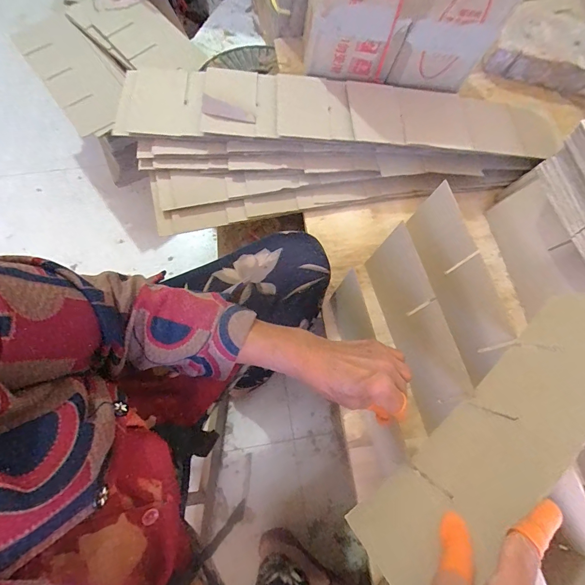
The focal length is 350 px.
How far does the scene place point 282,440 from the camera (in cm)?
78.8

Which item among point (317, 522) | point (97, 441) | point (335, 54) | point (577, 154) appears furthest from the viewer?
point (317, 522)

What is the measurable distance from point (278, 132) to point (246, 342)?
34.9 centimetres

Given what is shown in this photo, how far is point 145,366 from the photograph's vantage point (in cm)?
34.6

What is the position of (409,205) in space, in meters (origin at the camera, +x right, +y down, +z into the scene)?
(0.201, -0.150, 0.605)

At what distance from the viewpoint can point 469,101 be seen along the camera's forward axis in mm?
604

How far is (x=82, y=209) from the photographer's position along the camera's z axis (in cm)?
93.8

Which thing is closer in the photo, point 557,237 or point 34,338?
point 34,338

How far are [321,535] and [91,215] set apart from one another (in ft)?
3.10

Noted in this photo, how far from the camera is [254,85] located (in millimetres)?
563

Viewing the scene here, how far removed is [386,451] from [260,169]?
45.3cm

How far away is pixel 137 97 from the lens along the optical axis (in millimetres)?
603

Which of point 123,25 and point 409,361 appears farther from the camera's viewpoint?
point 123,25

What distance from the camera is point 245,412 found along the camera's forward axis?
0.81 m

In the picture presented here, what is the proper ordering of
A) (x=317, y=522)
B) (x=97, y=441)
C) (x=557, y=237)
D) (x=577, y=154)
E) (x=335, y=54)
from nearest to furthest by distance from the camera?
(x=97, y=441)
(x=577, y=154)
(x=557, y=237)
(x=335, y=54)
(x=317, y=522)

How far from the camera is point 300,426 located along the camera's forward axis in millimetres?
794

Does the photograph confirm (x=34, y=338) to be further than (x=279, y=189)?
No

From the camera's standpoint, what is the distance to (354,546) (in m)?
0.73

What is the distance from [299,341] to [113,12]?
85.7 cm

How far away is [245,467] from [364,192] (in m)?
0.62

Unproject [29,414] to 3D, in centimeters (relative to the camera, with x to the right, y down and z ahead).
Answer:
(-17.4, 8.1, 23.3)

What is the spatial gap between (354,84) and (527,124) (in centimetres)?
30.3

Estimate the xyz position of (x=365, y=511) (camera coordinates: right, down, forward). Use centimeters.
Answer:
(7.2, 21.5, 34.5)
